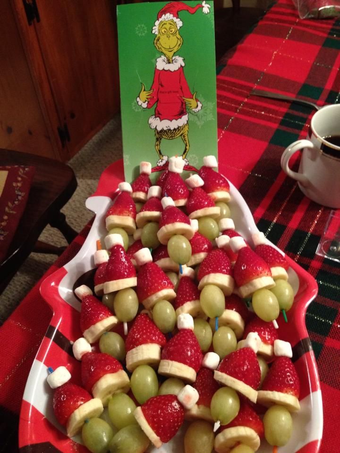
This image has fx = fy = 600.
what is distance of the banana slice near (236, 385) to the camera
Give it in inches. 14.3 inches
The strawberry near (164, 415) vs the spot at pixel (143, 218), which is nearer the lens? the strawberry near (164, 415)
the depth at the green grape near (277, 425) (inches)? 14.2 inches
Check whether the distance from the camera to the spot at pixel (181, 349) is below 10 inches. no
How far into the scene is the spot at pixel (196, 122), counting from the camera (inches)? 20.0 inches
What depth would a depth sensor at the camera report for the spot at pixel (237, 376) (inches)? 14.5 inches
